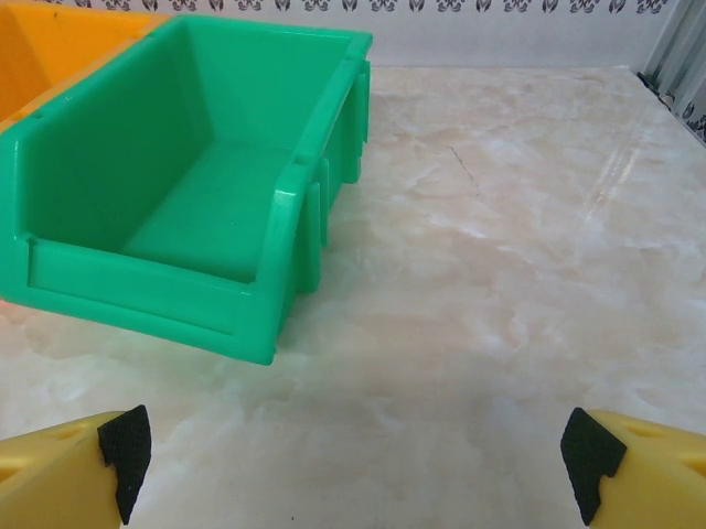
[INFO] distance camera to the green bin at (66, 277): 0.169m
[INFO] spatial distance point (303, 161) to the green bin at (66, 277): 0.104m
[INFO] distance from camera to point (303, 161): 0.160m
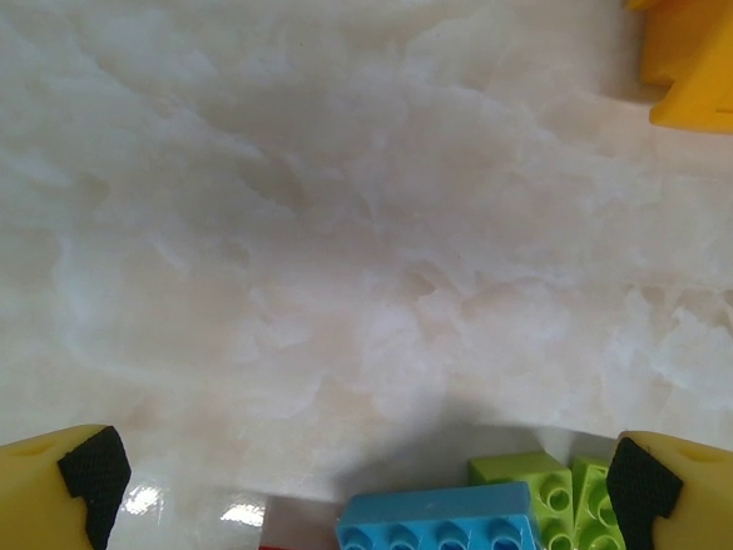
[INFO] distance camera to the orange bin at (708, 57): 0.151m
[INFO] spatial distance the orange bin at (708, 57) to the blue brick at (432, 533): 0.170m
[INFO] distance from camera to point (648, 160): 0.197m
